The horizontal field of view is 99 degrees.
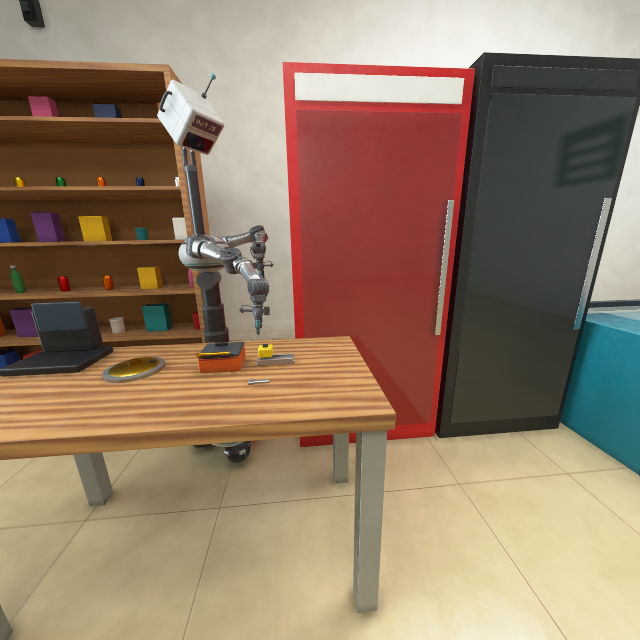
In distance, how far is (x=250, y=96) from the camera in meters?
2.92

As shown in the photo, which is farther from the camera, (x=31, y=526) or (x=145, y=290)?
(x=145, y=290)

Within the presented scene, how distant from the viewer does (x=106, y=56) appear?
2.72 m

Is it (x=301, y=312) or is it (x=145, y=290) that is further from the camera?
(x=145, y=290)

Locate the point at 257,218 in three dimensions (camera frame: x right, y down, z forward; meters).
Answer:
(-0.743, -1.206, 3.248)

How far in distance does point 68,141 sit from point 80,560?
279.7 cm

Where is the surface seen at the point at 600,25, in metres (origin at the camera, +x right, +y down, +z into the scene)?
(3.120, -3.275, 3.040)

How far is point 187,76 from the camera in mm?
2824

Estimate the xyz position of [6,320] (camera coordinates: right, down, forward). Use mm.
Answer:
(-2868, 5, 2501)

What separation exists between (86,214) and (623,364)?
12.826 ft

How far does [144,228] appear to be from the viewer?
217.8 cm

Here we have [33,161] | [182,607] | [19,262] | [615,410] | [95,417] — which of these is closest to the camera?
[95,417]

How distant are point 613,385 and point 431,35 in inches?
145.99

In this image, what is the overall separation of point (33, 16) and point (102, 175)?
6.057 feet

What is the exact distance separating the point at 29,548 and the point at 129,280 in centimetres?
196.8

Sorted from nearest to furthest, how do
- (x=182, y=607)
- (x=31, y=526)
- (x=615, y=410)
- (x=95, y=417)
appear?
(x=95, y=417), (x=182, y=607), (x=31, y=526), (x=615, y=410)

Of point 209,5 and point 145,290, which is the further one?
point 209,5

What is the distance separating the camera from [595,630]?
873 mm

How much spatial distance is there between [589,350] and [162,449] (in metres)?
2.68

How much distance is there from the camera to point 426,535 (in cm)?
116.4

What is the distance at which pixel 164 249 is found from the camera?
246.3 cm

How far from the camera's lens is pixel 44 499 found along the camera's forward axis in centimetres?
136.7

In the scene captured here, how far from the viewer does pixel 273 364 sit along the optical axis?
3.287 ft
